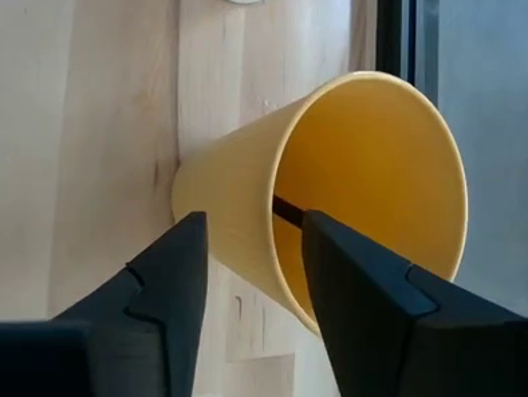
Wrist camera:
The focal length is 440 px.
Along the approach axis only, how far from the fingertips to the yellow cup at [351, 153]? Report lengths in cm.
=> 6.5
